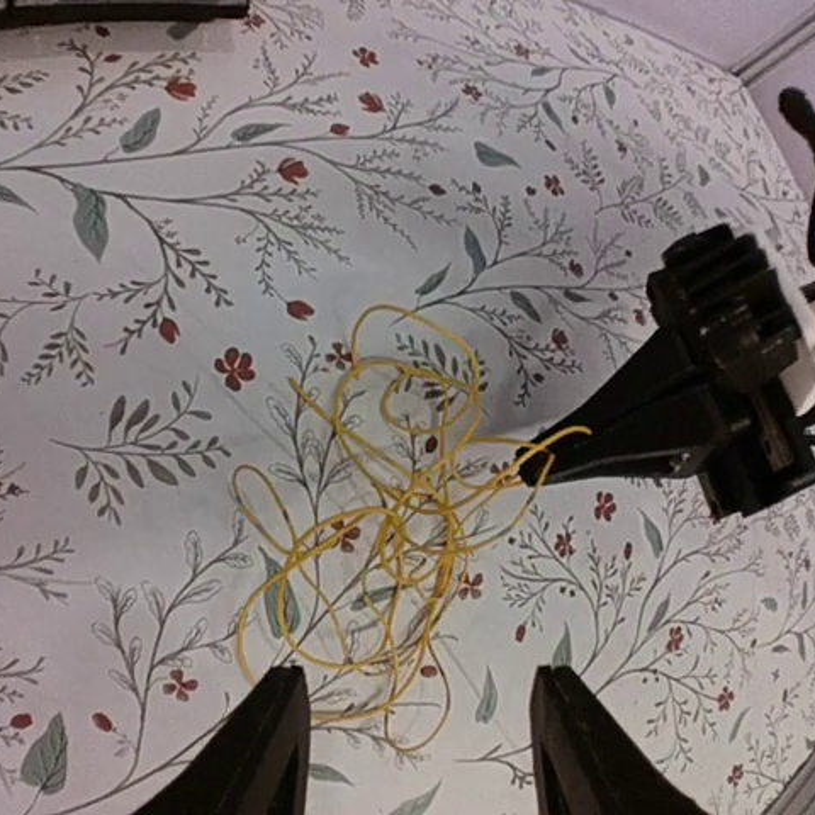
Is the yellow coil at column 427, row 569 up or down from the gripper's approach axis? Down.
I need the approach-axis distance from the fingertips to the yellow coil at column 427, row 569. 0.122 meters.
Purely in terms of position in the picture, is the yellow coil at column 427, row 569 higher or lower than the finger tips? Higher.
